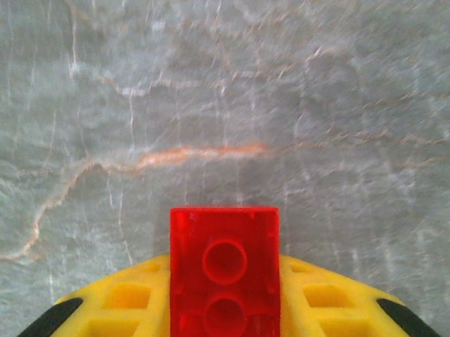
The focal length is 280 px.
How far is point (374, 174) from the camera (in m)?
0.112
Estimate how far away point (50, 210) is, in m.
0.109
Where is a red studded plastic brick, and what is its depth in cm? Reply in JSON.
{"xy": [223, 248], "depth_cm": 7.8}
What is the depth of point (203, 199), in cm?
11.0
